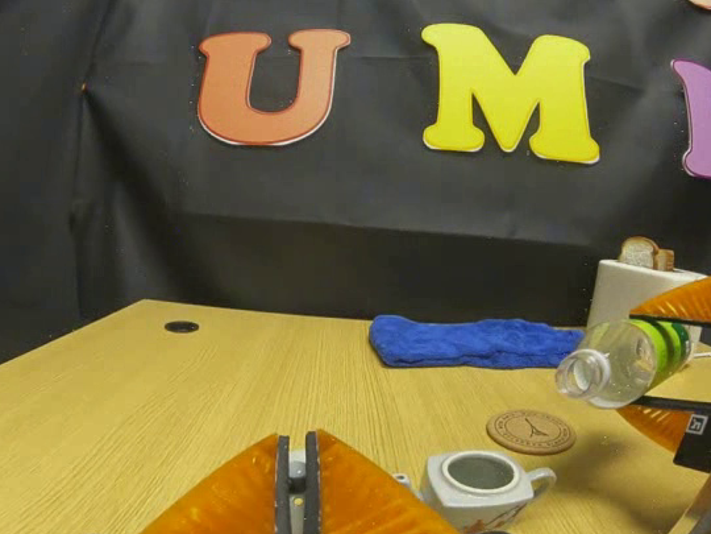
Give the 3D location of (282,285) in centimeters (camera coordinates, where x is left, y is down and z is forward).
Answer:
(13.3, 3.9, 75.2)

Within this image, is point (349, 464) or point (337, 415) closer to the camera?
point (349, 464)

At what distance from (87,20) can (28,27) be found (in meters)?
0.179

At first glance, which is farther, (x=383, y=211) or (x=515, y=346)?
(x=383, y=211)

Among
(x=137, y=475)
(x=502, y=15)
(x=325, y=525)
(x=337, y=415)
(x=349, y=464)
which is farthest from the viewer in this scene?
(x=502, y=15)

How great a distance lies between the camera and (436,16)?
0.705m

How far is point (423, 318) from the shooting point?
74.6 centimetres

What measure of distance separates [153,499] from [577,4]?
113.7 centimetres

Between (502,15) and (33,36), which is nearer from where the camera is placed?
(33,36)

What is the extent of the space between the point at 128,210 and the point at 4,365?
20.64 inches

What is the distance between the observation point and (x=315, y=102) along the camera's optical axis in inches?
29.13

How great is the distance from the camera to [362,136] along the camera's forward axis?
2.406ft

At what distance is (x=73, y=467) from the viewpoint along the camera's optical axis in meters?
0.206

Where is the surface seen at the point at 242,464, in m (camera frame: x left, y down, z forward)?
(0.034, 0.072, 0.116)

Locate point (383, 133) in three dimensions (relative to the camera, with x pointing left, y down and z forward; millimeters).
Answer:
(-58, -275, 731)

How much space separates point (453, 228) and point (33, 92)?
2.816 feet

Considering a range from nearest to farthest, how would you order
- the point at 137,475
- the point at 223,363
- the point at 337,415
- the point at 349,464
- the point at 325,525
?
the point at 325,525
the point at 349,464
the point at 137,475
the point at 337,415
the point at 223,363

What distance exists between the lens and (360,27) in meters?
0.732

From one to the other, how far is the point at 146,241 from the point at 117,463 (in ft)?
2.093

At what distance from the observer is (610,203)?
0.687m

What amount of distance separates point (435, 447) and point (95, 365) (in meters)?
0.363

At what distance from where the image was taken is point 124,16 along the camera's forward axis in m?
0.699

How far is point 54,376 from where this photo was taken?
0.332 metres
